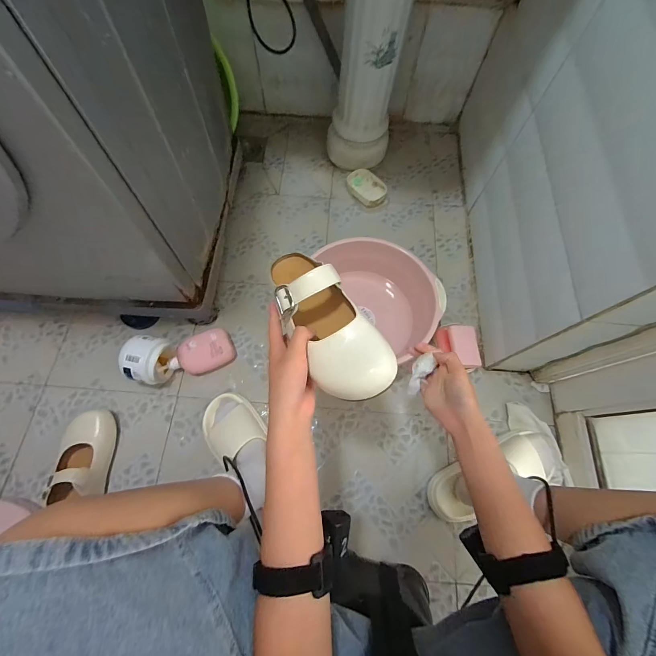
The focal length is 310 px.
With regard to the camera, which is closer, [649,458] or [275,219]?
[649,458]

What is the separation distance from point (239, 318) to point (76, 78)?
21.03 inches

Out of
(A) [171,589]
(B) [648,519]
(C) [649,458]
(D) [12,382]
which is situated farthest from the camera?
(D) [12,382]

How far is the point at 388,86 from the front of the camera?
0.761 meters

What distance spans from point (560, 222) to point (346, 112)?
59.9 centimetres

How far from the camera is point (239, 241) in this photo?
2.816ft

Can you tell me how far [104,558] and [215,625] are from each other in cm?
11.6

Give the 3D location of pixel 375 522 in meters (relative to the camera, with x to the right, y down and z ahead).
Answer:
(0.095, 0.393, 0.629)

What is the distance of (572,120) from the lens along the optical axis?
0.519m

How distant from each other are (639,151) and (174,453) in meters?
0.910

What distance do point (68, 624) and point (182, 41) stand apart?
74.9 cm

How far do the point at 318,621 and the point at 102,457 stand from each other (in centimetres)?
55.9

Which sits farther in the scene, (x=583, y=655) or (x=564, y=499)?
(x=564, y=499)

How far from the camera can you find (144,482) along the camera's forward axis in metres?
0.649

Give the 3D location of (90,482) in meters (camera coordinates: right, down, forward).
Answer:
(-0.449, 0.292, 0.590)

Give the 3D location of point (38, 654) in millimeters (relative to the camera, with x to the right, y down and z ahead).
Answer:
(-175, 198, 189)

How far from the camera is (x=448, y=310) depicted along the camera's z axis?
2.724 ft

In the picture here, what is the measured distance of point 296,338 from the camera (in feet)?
1.142

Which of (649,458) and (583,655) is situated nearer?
(583,655)

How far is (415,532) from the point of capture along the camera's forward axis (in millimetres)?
626

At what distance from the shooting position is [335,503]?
0.641 metres

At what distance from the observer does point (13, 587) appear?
19.6 centimetres

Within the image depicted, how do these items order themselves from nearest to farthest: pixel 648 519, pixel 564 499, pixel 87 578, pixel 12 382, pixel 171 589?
pixel 87 578 → pixel 171 589 → pixel 648 519 → pixel 564 499 → pixel 12 382
